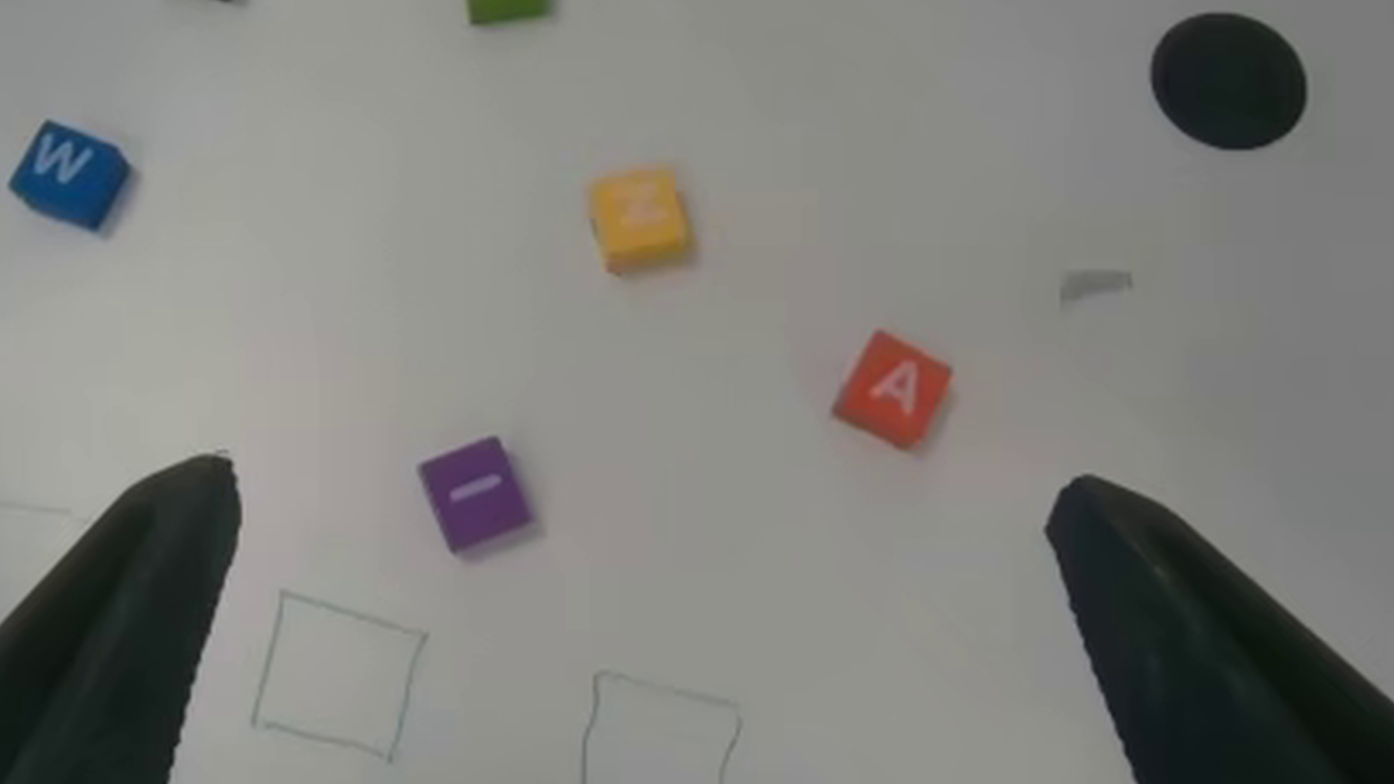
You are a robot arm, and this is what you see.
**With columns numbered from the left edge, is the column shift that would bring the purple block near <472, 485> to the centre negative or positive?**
positive

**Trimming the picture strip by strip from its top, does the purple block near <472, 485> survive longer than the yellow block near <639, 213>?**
yes

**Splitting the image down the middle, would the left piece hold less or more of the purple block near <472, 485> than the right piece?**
more

